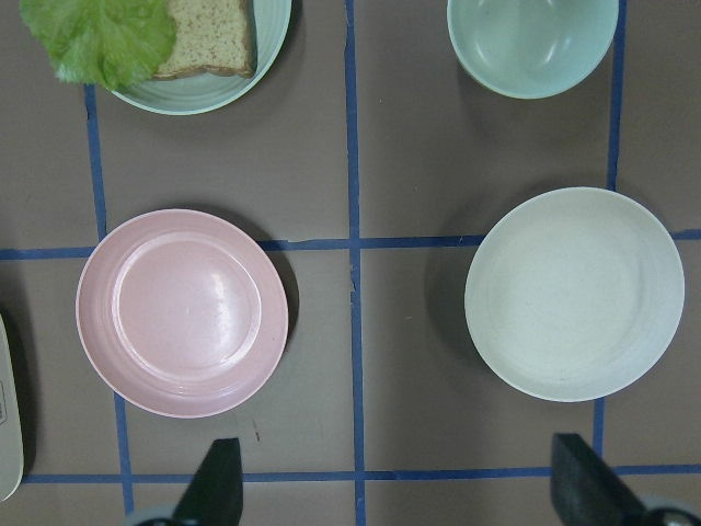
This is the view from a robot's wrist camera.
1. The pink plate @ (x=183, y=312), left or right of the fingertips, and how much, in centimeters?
Roughly 18.0 cm to the left for the pink plate @ (x=183, y=312).
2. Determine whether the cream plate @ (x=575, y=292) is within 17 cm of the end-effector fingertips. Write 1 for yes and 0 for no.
0
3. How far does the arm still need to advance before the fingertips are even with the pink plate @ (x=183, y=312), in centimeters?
33.6 cm or so.
